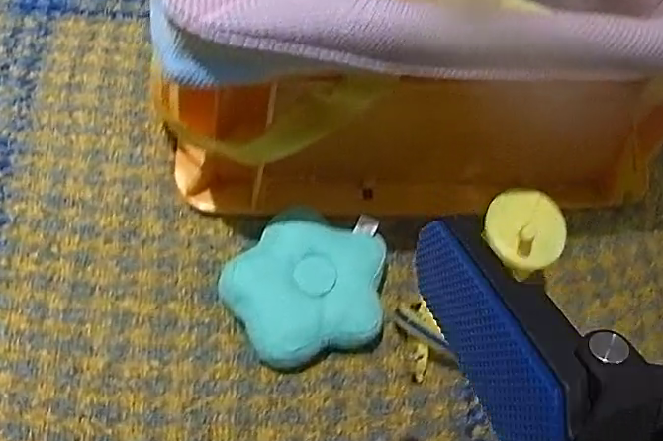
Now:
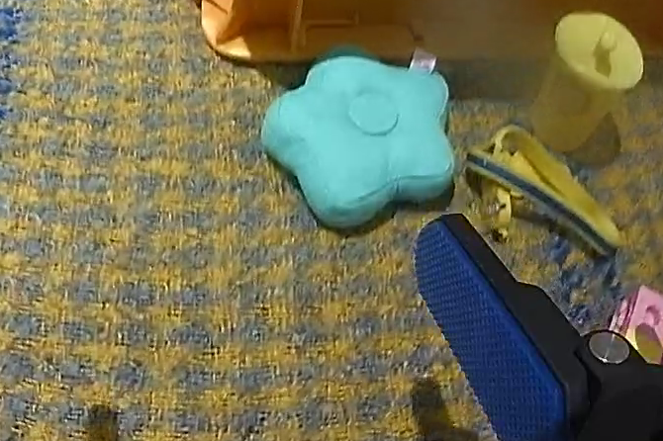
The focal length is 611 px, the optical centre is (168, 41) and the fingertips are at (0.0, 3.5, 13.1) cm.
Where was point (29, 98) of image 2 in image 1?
[20, 233]
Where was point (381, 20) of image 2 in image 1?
[335, 179]
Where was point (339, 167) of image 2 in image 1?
[279, 324]
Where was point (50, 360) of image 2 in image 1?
out of view
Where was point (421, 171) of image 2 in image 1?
[350, 327]
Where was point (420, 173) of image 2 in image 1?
[349, 329]
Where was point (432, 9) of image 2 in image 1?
[384, 170]
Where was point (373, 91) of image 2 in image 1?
[317, 254]
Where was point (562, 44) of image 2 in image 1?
[490, 225]
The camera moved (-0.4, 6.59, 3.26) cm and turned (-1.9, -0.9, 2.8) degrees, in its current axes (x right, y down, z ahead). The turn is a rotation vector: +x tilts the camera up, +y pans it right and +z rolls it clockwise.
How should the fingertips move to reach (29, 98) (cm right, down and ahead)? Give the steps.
Same point in image 1: (20, 233)
Lens distortion: too large to triangulate
Depth by eye ≈ 26.6 cm
Right of the camera = (x - centre x) * depth / focal length = (29 - 168) * 26.6 / 611 = -6.1 cm
Down from the camera = (y - centre y) * depth / focal length = (98 - 41) * 26.6 / 611 = 2.5 cm
From the fingertips = (right, down, depth) - fingertips = (-6.1, 2.5, 26.6) - (0.0, 3.5, 13.1) = (-6.1, -1.0, 13.5) cm
Would closing now pinch that exact spot? no
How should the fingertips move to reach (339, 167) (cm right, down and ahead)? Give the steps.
Same point in image 1: (279, 324)
Lens distortion: too large to triangulate
Depth by eye ≈ 21.5 cm
Right of the camera ≈ 6.3 cm
Down from the camera ≈ 4.6 cm
From the fingertips = (right, down, depth) - fingertips = (6.3, 4.6, 21.5) - (0.0, 3.5, 13.1) = (6.3, 1.1, 8.4) cm
Would closing now pinch that exact spot? no
